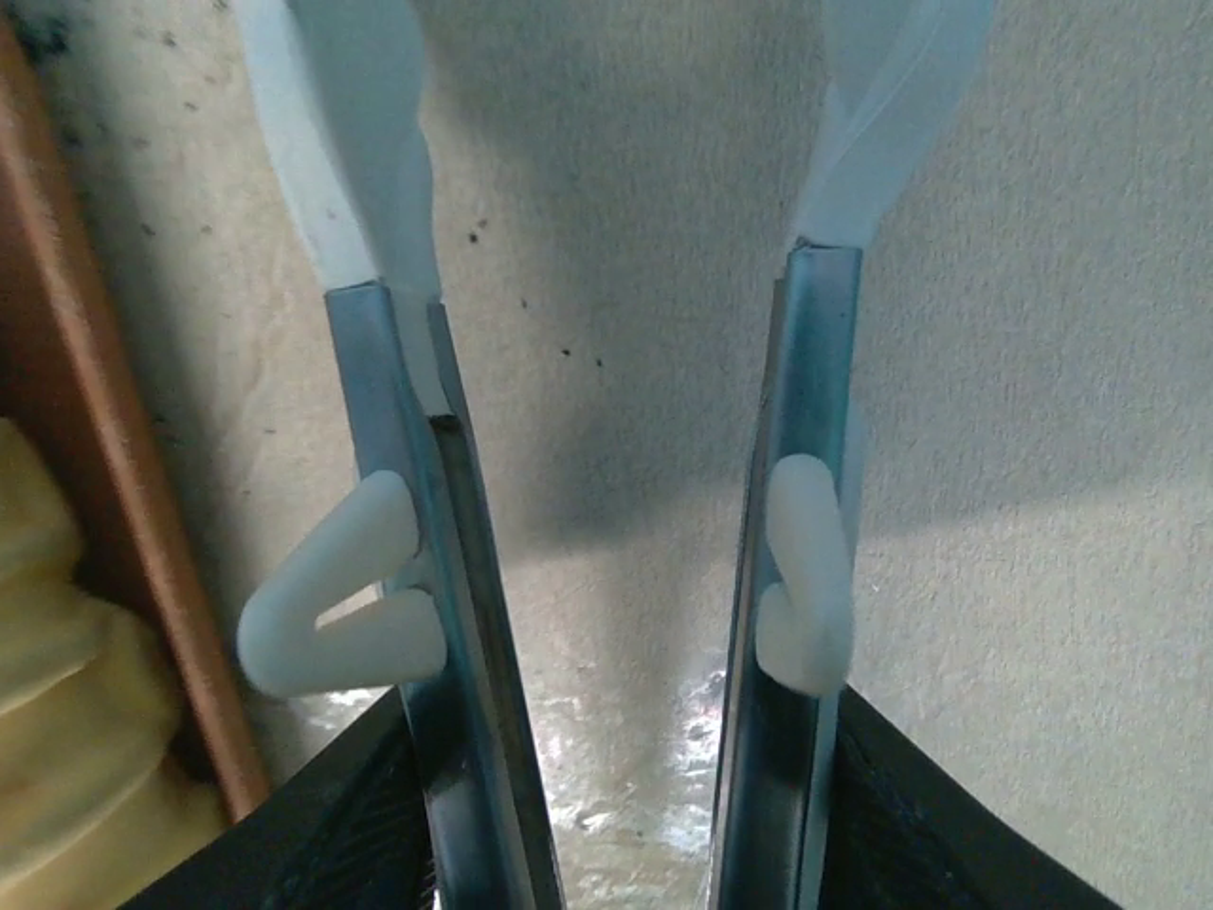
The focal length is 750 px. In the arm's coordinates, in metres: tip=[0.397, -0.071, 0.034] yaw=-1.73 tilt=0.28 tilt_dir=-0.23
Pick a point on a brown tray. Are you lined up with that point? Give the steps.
Brown tray: pixel (69, 393)
Going straight down, the gripper lands at: (615, 627)
Gap right in the picture ≈ -0.073 m
Gap up in the picture ≈ 0.039 m
Picture right, in the arm's axes = (cos(yaw), sin(yaw)) = (cos(-1.73), sin(-1.73)) = (-0.159, -0.987)
Picture up, in the arm's axes = (-sin(yaw), cos(yaw)) = (0.987, -0.159)
Move = gap right × picture right + gap up × picture up = -0.073 × (-0.159, -0.987) + 0.039 × (0.987, -0.159) = (0.050, 0.066) m
Goal = tip + move = (0.397, -0.071) + (0.050, 0.066) = (0.447, -0.005) m
Distance to move = √(0.050² + 0.066²) = 0.083 m
Lined up (within 0.02 m)? 0.083 ≥ 0.02, so no
